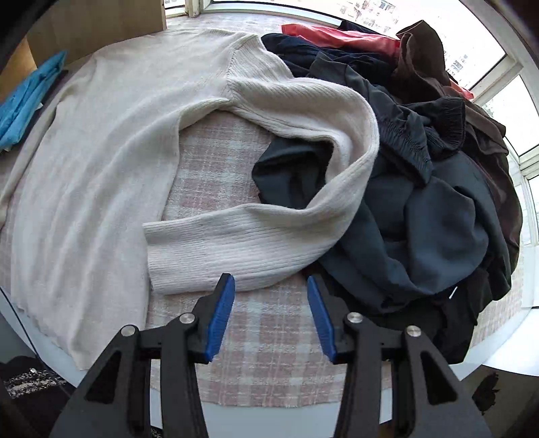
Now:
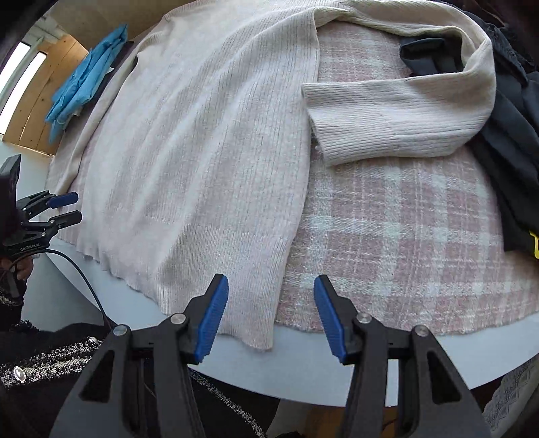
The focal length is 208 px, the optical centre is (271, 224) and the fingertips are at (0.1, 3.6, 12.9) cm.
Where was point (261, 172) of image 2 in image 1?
[120, 291]
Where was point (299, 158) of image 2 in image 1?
[141, 287]
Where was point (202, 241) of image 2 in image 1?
[92, 330]
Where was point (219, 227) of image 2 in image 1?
[100, 322]
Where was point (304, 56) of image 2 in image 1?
[161, 174]
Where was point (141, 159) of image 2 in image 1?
[48, 248]
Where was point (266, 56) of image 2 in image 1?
[133, 169]
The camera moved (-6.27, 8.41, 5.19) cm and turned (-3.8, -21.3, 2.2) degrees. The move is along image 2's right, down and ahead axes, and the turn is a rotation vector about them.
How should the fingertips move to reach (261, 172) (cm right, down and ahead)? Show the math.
Same point in image 1: (120, 291)
Lens distortion: too large to triangulate
Depth: about 12.7 cm
Right of the camera = (x - centre x) * depth / focal length = (261 - 271) * 12.7 / 208 = -0.6 cm
Down from the camera = (y - centre y) * depth / focal length = (172 - 224) * 12.7 / 208 = -3.2 cm
From the fingertips = (right, down, depth) - fingertips = (-0.6, -3.2, 12.7) - (0.1, 3.6, 12.9) = (-0.7, -6.8, -0.2) cm
Between the fingers? no
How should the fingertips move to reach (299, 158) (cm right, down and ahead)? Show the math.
Same point in image 1: (141, 287)
Lens distortion: too large to triangulate
Depth: about 12.2 cm
Right of the camera: about 1.8 cm
Down from the camera: about -4.0 cm
From the fingertips = (right, down, depth) - fingertips = (1.8, -4.0, 12.2) - (0.1, 3.6, 12.9) = (1.7, -7.6, -0.7) cm
Between the fingers? no
